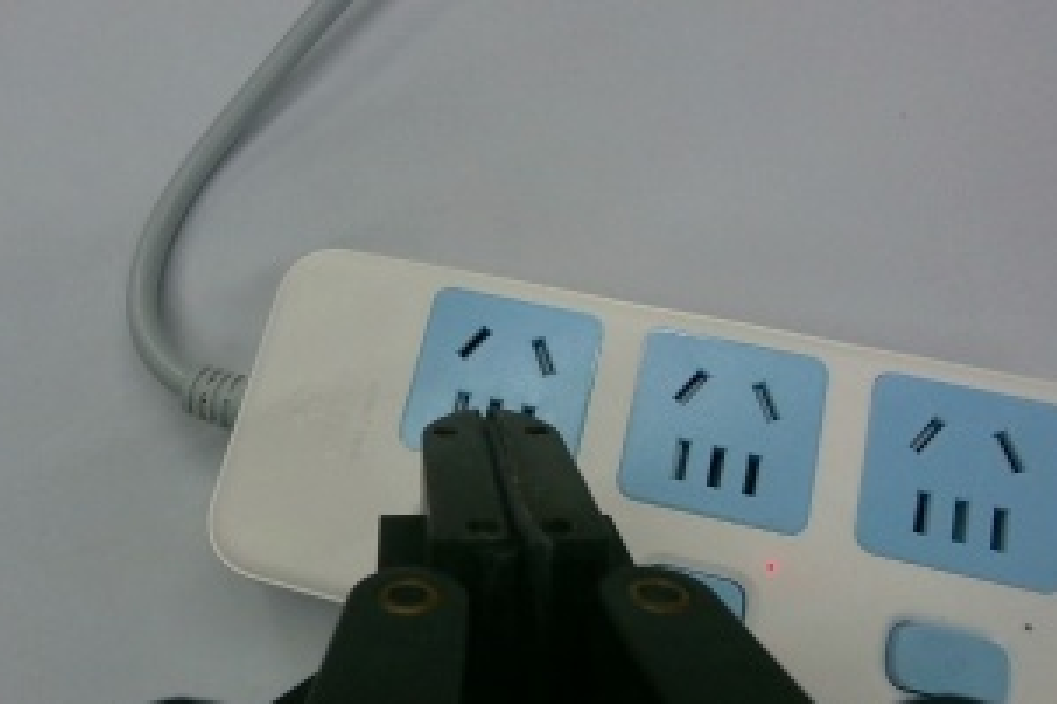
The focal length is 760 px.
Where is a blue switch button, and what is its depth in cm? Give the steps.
Position in the image: (946, 660)
Edges: (887, 655), (1008, 668)
Size in pixels = sqrt((1008 - 887)^2 + (668 - 655)^2) = 122 px
Actual size ≈ 2.0 cm
Distance from the camera = focal length * actual size / size in pixels = 760 * 2.0 / 122 = 12.5 cm
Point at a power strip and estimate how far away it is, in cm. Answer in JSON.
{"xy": [904, 499], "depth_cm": 13.4}
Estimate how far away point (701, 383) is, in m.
0.144
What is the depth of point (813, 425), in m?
0.139
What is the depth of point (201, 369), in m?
0.168
